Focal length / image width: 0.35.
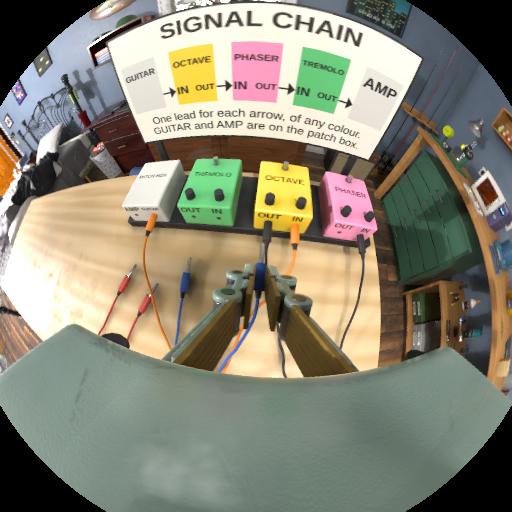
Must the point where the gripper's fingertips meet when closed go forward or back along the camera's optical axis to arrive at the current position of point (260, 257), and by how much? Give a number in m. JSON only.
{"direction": "forward", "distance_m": 0.032}

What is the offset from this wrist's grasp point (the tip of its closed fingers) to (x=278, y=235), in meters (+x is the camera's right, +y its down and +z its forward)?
(0.036, -0.068, 0.120)

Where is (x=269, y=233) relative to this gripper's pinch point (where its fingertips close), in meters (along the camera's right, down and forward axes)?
(0.016, -0.065, 0.072)

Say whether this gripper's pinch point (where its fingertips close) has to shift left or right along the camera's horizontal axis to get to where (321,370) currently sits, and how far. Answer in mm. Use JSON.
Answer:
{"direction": "right", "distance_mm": 27}

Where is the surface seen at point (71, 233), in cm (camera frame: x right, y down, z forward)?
(-54.0, -6.6, 31.9)

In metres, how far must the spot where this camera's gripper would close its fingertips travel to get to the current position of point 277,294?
0.069

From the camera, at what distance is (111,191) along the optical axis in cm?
36.7

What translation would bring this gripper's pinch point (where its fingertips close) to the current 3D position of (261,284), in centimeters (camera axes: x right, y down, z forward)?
(0.2, 0.4, 1.5)

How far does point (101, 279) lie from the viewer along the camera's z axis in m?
0.283

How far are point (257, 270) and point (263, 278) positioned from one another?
12mm

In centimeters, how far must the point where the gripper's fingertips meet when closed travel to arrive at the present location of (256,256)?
12.0

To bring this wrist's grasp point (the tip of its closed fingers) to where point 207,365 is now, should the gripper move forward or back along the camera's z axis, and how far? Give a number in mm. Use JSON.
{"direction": "back", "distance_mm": 123}

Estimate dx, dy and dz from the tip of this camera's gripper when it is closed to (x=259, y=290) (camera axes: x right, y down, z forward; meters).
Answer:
(-0.001, 0.011, 0.015)

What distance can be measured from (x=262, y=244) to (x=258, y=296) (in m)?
0.069

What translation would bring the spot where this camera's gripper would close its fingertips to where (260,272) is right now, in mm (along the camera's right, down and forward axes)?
(1, -10, 20)

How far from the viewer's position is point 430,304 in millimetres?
885

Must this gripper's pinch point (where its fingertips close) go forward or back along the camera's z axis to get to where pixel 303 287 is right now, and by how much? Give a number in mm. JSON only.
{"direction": "forward", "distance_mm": 99}

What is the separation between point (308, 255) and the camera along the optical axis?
12.52 inches

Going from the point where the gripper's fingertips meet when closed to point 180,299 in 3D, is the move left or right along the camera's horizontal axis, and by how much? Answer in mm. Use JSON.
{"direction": "left", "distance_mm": 134}
